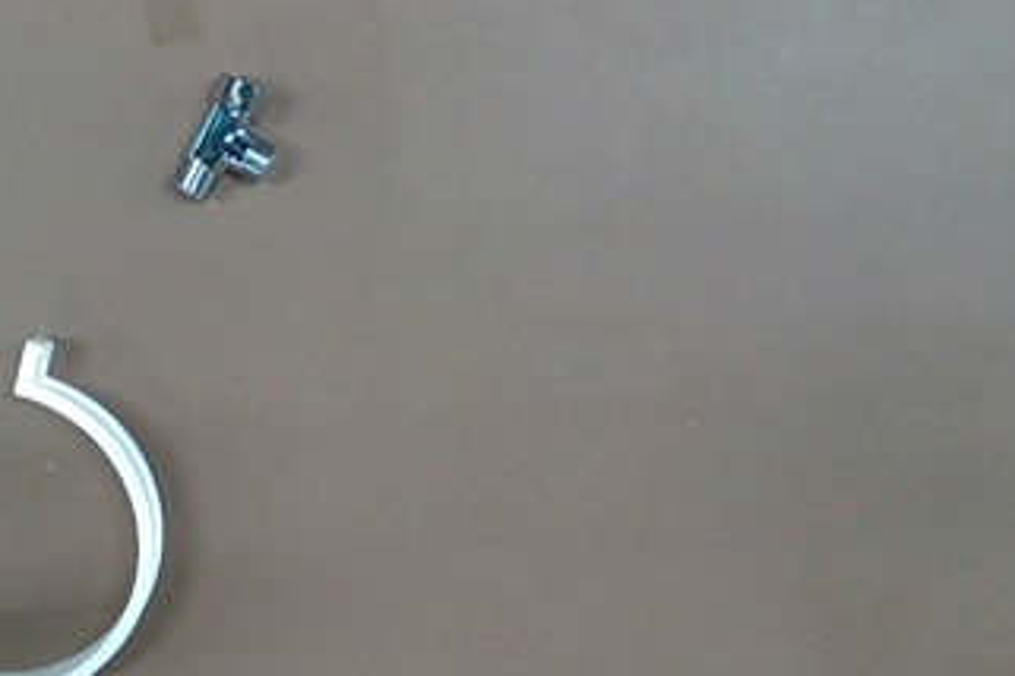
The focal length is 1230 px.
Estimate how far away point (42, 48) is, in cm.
57.3
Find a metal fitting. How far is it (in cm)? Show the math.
Location: (232, 143)
Opposite edges: (208, 200), (261, 92)
Apparent size = sqrt((261 - 208)^2 + (200 - 92)^2) = 120 px
Actual size: about 5.6 cm
Depth = focal length * actual size / apparent size = 1230 * 5.6 / 120 = 57.4 cm
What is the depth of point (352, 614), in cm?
59.3
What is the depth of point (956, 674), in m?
0.594
